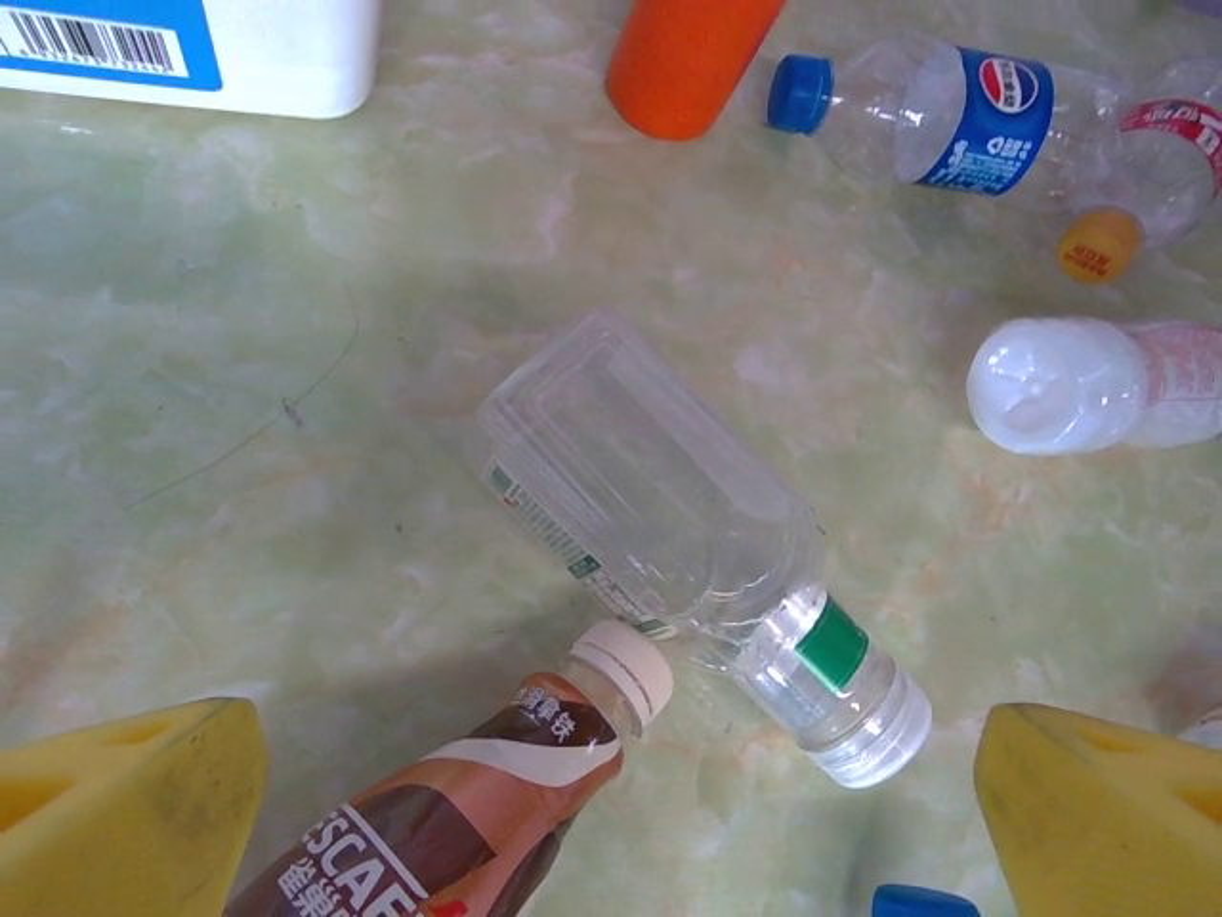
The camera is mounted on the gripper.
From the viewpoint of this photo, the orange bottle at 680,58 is 11.1 in away.
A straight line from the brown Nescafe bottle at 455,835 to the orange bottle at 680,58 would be 10.7 in long.
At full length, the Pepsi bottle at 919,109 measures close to 5.7 in.
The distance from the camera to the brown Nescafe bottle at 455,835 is 6.8 in.
